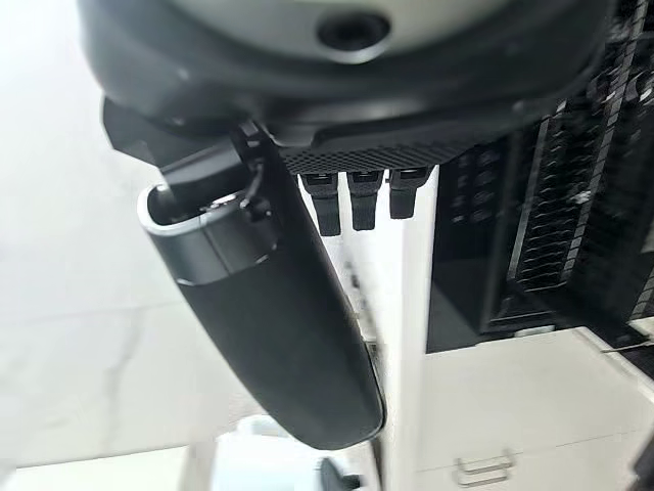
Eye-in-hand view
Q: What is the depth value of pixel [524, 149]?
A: 362 millimetres
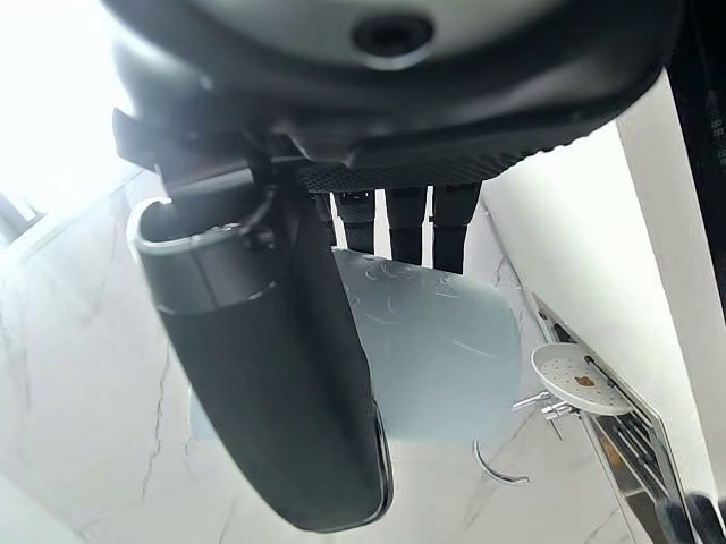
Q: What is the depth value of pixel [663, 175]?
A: 238 millimetres
